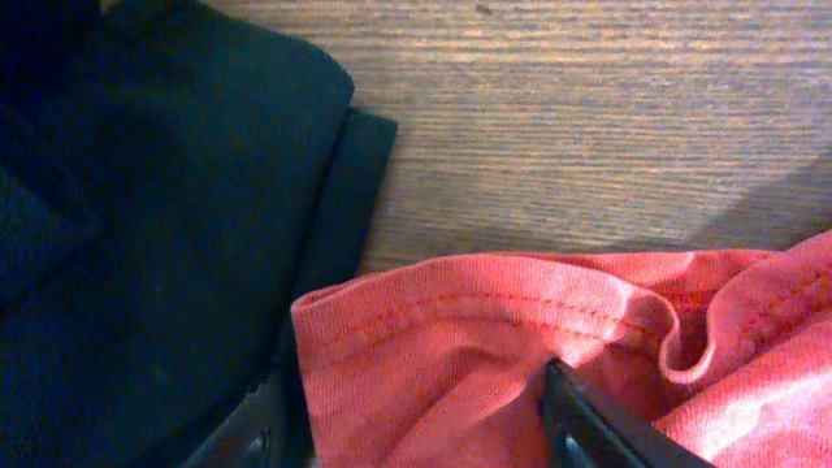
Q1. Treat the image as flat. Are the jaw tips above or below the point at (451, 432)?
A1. Above

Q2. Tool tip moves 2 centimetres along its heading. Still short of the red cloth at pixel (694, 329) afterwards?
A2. Nope

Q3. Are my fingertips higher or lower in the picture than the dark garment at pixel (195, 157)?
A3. Lower

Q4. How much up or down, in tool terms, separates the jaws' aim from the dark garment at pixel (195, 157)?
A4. Up 4.6 centimetres

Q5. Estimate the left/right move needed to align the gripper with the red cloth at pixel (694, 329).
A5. Right 6.6 centimetres

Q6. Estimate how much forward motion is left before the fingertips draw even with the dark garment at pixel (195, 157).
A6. 2.4 centimetres

